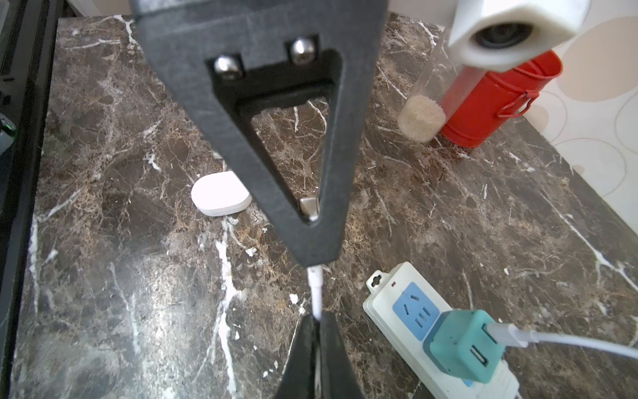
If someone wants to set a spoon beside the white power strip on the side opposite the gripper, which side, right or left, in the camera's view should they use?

right

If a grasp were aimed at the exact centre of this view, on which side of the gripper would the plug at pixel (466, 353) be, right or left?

right

